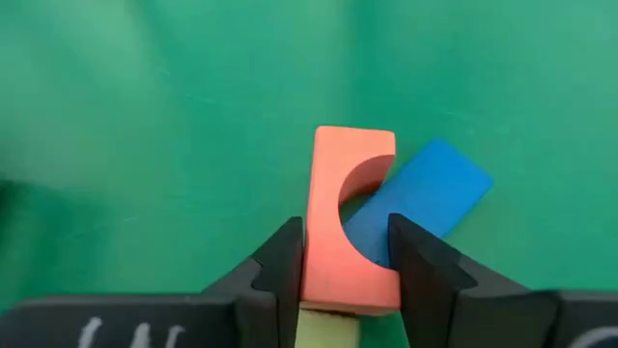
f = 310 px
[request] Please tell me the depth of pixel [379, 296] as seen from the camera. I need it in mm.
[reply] Approx. 86 mm
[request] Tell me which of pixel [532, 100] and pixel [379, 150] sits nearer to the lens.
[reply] Pixel [379, 150]
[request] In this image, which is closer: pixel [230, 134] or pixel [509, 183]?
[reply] Pixel [509, 183]
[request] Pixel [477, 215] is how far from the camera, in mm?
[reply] Approx. 129 mm
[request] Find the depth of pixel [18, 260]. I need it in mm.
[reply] Approx. 143 mm
